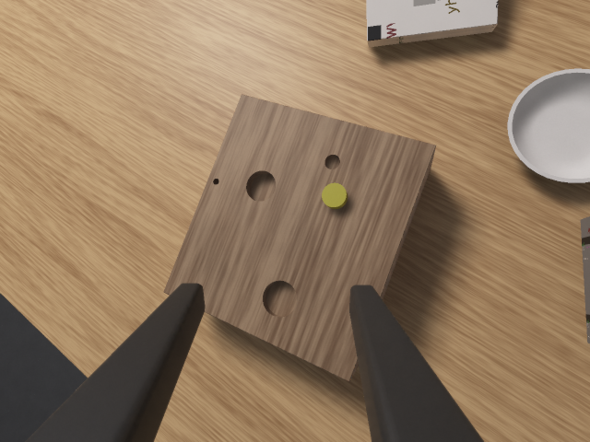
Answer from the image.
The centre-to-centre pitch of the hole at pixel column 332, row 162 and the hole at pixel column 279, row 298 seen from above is 4.2 inches.
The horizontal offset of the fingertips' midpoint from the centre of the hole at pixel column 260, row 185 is 3.8 inches.
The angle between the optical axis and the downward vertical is 18°.
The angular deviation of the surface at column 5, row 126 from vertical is 90°.
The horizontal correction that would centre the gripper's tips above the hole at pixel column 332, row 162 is 3.6 inches.
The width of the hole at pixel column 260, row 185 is 0.9 inches.
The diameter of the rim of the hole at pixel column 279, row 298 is 1.0 inches.
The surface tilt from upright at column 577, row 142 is 90°.
